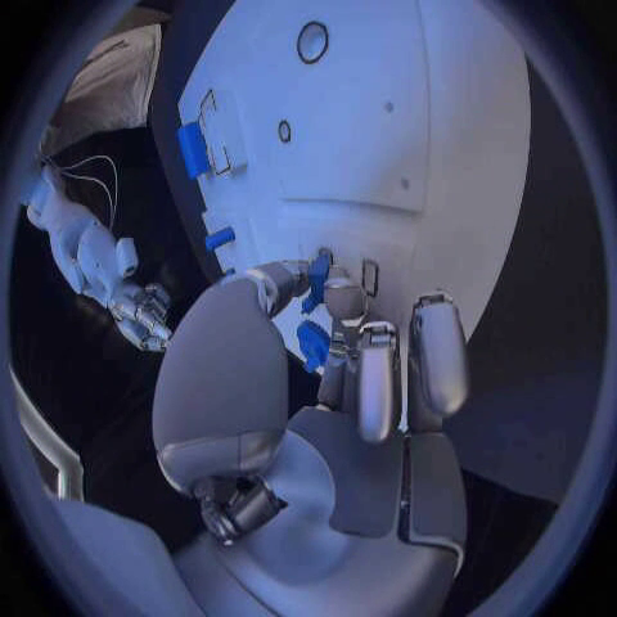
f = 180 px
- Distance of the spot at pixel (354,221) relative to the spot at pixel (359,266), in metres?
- 0.024 metres
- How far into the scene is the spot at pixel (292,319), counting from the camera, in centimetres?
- 24.1 centimetres
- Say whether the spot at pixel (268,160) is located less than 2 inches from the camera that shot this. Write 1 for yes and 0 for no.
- 0
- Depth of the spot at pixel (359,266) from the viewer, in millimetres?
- 112 millimetres
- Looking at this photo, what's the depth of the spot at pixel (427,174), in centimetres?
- 6.1 centimetres
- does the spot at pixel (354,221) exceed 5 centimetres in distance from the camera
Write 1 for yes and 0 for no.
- 1
